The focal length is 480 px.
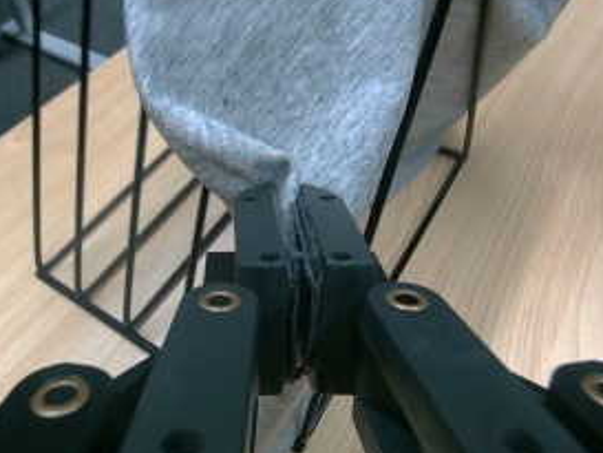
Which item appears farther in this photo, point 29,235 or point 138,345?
point 29,235

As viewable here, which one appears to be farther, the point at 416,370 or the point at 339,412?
the point at 339,412

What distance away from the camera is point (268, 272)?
0.09 metres

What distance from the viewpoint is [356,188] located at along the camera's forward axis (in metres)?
0.16

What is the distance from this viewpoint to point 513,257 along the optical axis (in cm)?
25.6

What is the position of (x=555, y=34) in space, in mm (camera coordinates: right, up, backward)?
(187, 142, -378)

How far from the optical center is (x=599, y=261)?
0.835 feet

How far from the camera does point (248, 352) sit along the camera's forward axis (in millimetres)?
65

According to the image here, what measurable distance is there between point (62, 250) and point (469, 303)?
0.704ft

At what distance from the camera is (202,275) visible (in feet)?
0.81

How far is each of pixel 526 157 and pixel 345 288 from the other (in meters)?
0.25

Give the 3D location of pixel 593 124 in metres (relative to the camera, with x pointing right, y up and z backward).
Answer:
(0.179, 0.063, -0.317)

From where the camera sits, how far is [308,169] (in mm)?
162

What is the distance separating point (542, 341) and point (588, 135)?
0.15m

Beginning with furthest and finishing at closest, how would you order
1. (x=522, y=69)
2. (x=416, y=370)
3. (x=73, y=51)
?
(x=73, y=51) → (x=522, y=69) → (x=416, y=370)

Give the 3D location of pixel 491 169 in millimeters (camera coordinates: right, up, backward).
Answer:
(110, 33, -295)

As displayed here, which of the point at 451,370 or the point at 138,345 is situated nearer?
the point at 451,370

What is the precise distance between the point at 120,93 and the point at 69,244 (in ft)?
0.45

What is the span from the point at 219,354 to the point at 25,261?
0.764 ft

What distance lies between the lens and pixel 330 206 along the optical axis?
115 millimetres

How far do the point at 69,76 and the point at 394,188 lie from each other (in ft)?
4.72

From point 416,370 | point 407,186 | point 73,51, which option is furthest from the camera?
point 73,51

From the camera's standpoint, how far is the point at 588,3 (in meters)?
0.40
